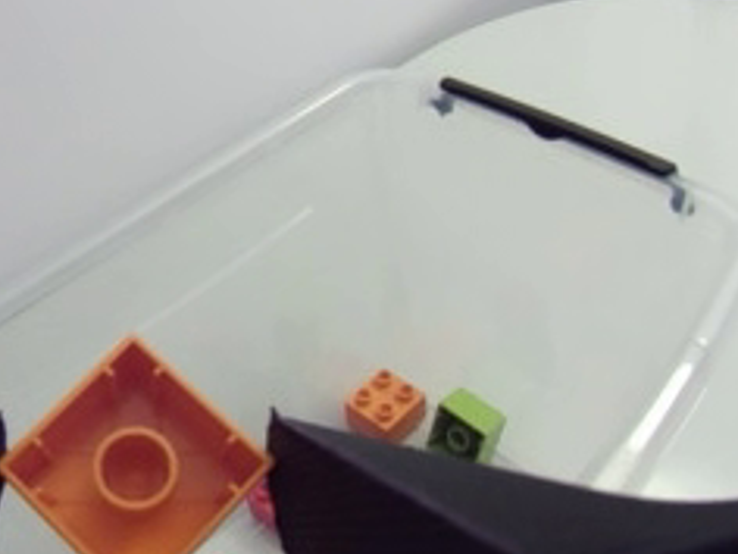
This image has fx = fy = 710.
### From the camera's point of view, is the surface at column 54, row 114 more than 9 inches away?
Yes.

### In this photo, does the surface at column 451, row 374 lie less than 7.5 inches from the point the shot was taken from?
No.

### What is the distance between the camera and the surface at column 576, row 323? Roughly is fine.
Approximately 12 inches.

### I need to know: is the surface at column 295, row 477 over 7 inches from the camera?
No.

